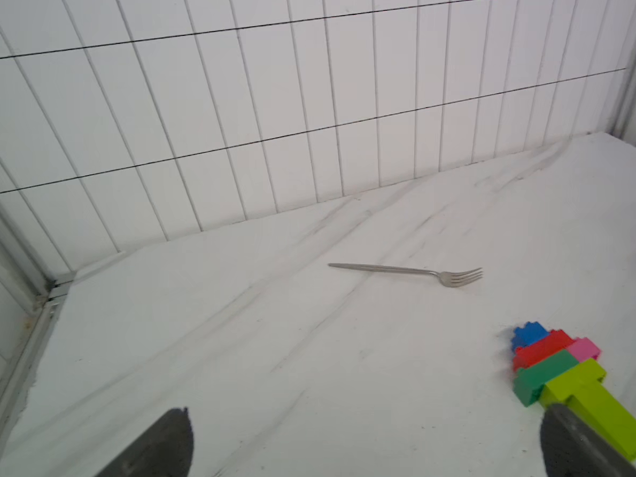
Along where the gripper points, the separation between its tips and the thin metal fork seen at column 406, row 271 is 35 cm.
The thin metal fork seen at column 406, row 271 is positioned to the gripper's right.
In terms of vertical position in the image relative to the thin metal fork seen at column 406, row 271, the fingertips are further down.
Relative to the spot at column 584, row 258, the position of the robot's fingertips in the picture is lower.
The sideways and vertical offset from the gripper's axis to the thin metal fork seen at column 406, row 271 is 7 cm right and 20 cm down.
